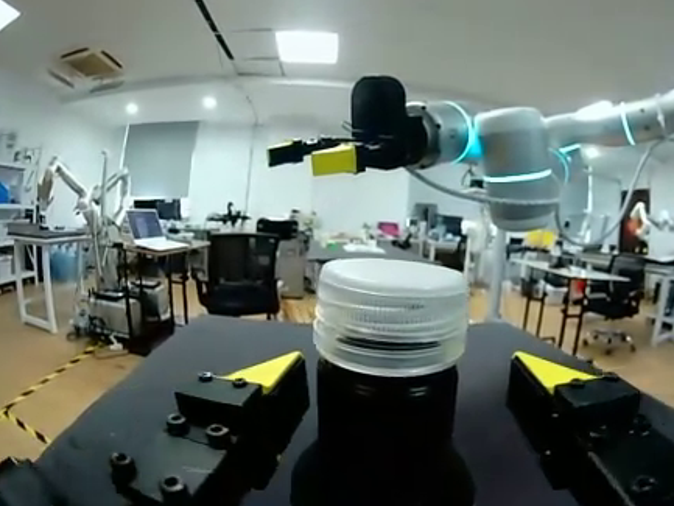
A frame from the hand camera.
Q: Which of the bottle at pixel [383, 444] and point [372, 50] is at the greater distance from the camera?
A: Point [372, 50].
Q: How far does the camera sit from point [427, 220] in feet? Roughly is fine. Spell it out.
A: Fourteen feet.
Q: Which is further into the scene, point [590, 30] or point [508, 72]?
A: Point [508, 72].
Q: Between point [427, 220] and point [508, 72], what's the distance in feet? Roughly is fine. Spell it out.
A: Seven feet.
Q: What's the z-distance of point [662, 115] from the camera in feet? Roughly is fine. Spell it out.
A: One foot.
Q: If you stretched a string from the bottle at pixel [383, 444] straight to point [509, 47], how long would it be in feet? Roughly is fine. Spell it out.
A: Nine feet.
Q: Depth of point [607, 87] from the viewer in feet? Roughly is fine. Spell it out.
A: Seven feet.
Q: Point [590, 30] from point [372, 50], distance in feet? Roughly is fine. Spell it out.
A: Six feet.
